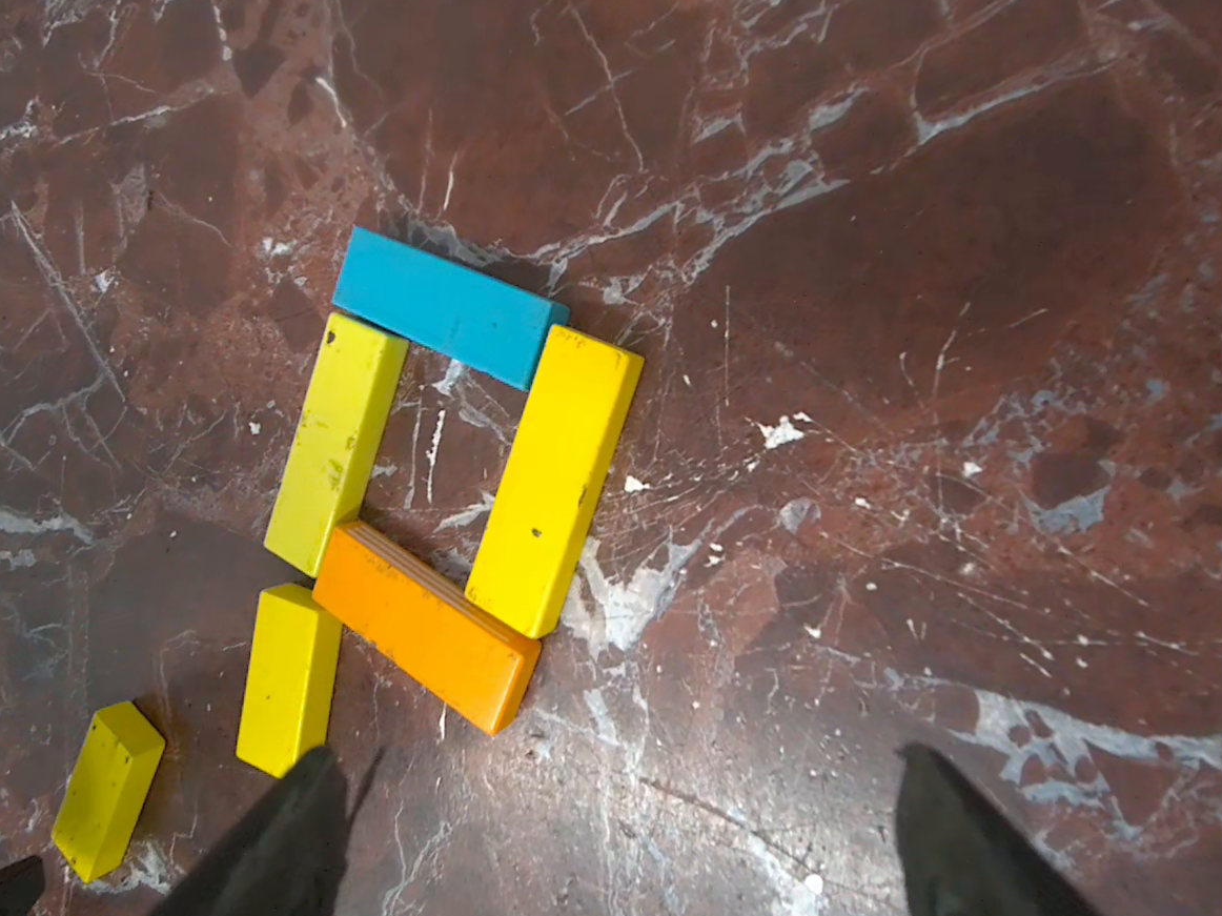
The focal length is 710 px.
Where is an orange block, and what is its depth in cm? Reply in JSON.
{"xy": [382, 593], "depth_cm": 25.1}
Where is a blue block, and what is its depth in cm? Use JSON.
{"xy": [460, 312], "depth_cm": 24.5}
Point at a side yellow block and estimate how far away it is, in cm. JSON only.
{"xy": [123, 743], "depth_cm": 29.8}
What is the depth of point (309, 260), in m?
0.293
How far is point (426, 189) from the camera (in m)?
0.273
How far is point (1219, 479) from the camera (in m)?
0.174
